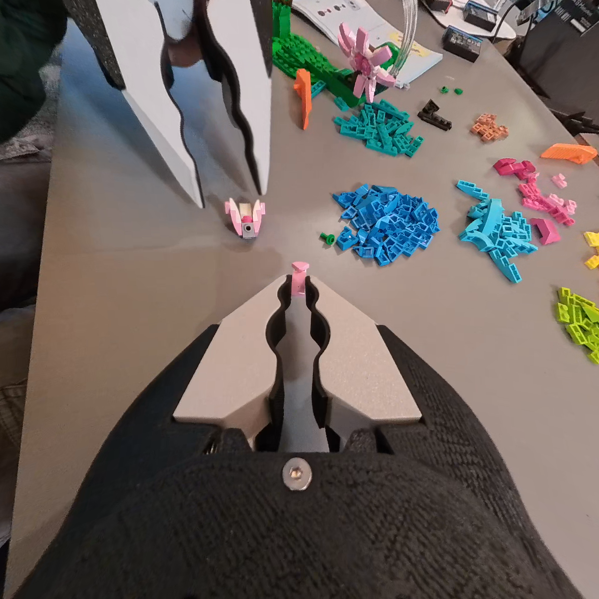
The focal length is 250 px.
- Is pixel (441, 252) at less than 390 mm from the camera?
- Yes
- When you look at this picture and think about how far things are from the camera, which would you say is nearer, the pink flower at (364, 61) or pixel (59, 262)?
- Pixel (59, 262)
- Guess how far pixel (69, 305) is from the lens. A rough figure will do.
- 14 cm
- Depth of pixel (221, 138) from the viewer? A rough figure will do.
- 21 cm
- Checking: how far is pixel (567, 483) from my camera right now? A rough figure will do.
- 16 cm
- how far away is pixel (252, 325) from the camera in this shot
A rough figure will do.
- 10 cm
